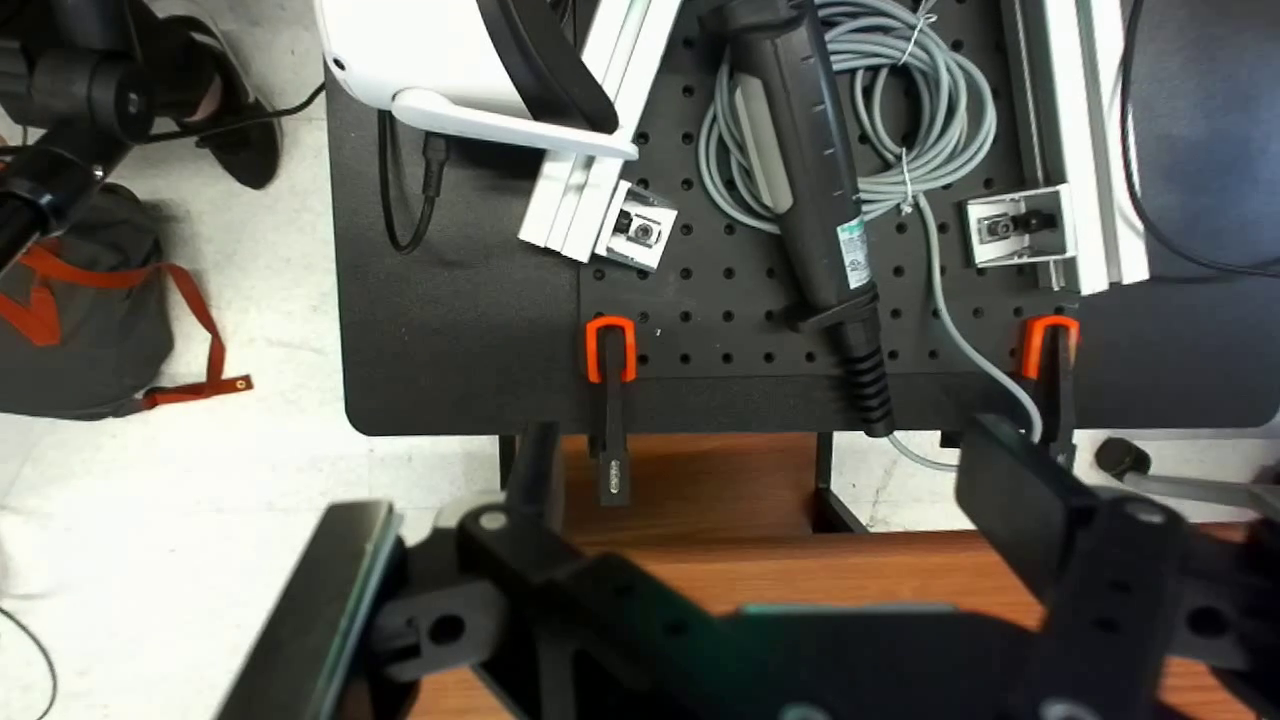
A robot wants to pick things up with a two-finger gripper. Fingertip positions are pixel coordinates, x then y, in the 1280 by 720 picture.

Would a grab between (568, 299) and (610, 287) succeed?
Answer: No

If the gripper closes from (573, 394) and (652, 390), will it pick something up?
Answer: Yes

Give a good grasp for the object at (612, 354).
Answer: [[592, 412], [634, 403]]

